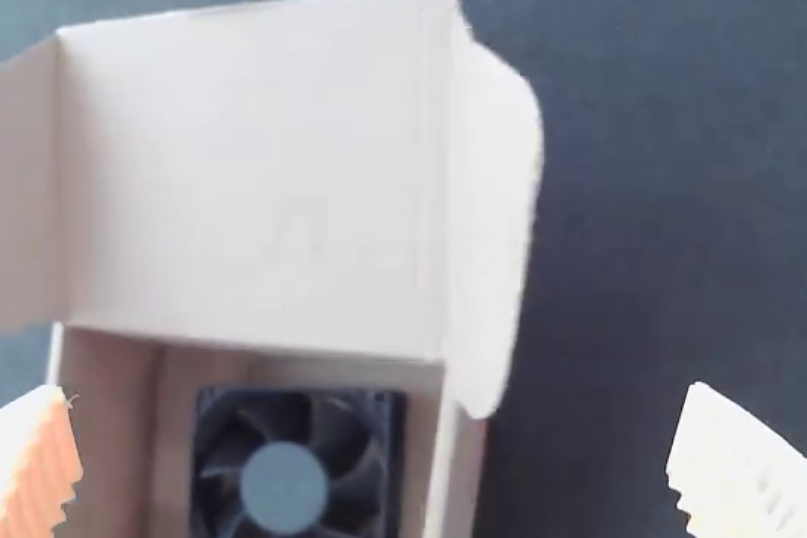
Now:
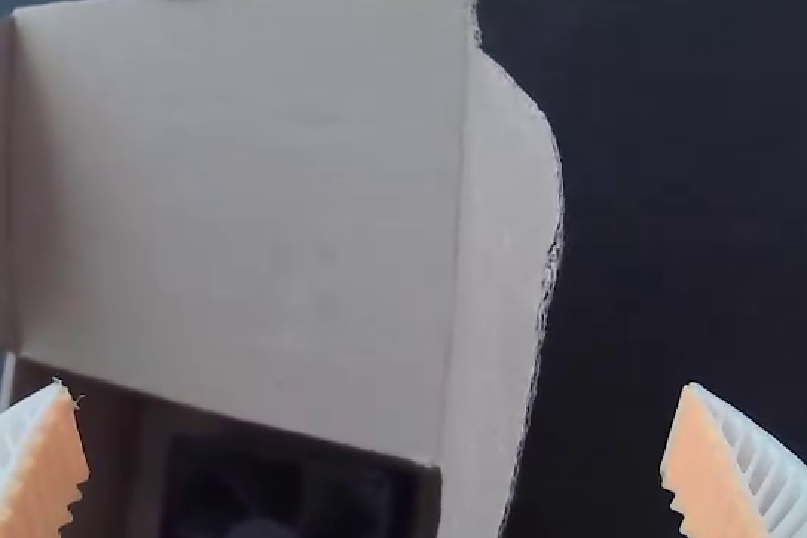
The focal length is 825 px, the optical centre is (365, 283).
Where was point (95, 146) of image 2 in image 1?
[137, 138]
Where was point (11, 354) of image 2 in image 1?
[58, 323]
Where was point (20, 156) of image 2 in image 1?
[66, 152]
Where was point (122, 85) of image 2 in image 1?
[159, 88]
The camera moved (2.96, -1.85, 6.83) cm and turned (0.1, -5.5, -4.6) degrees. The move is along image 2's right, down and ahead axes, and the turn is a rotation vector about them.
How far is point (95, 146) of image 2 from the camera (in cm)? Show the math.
In image 1: (137, 138)
Lens distortion: too large to triangulate
Depth by eye ≈ 23.7 cm
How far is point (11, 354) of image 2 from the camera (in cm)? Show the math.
In image 1: (58, 323)
Lens distortion: too large to triangulate
Depth by eye ≈ 27.5 cm
